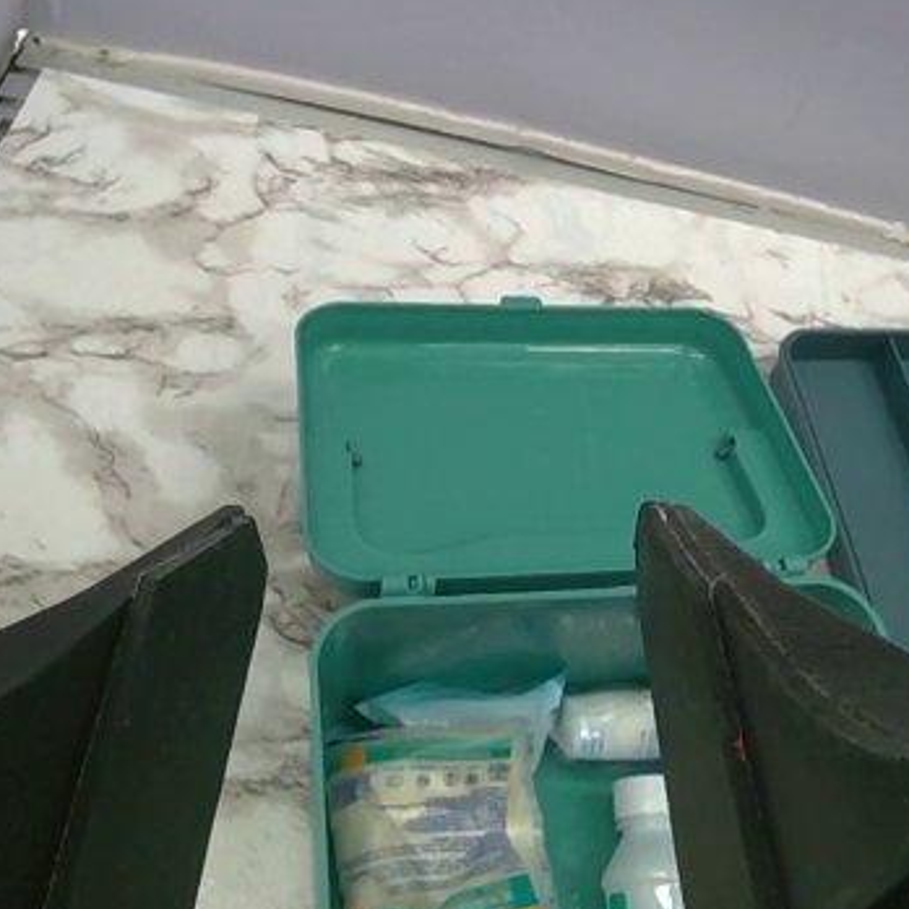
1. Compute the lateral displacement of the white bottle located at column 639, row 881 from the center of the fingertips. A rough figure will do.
63 mm to the right
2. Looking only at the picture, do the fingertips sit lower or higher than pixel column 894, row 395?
lower
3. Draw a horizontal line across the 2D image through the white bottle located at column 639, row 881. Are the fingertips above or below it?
above
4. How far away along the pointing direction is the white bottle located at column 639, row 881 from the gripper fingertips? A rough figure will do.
about 28 mm
